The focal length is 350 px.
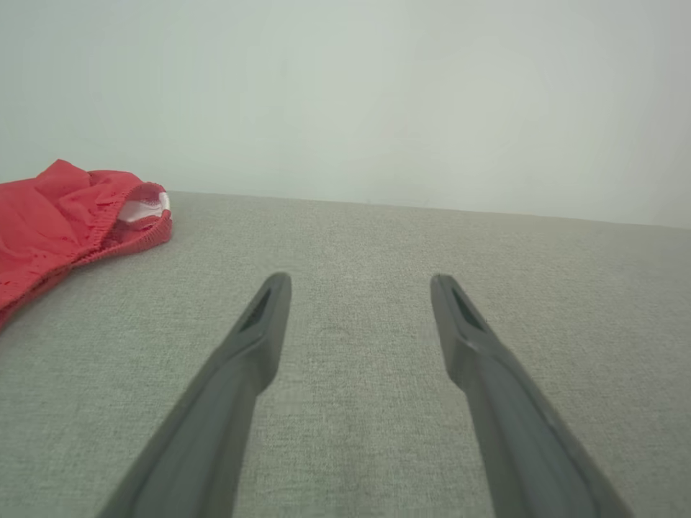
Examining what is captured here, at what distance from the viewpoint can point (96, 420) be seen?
17.1cm

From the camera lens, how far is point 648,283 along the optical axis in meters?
0.322

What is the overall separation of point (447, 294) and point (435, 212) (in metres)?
0.359

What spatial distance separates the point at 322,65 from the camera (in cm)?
52.0

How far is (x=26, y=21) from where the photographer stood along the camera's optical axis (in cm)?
46.0

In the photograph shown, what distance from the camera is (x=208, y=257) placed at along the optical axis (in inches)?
11.49

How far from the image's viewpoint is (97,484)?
0.149m

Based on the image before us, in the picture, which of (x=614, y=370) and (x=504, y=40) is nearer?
(x=614, y=370)

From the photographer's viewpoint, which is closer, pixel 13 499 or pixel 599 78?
pixel 13 499

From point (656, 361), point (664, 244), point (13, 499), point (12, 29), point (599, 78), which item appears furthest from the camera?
point (599, 78)

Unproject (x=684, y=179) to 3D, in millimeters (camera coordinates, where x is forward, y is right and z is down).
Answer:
(664, 679, -160)

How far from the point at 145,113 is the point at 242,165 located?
0.160 m

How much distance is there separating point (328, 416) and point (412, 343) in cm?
7.5

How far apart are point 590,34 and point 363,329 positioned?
2.001 ft

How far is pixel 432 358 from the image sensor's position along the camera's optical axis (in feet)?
0.713

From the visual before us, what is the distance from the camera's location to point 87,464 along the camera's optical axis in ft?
0.508

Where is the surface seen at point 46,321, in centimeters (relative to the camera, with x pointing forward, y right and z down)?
(22.1, -19.6, 4.1)

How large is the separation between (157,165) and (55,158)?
0.160m

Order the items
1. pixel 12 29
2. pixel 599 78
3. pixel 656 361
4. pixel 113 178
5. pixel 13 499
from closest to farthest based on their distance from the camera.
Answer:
pixel 13 499, pixel 656 361, pixel 113 178, pixel 12 29, pixel 599 78

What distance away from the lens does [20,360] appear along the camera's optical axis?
19.6 cm

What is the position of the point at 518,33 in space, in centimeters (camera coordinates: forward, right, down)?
(51.7, 25.9, -33.8)

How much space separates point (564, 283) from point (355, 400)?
0.757 ft
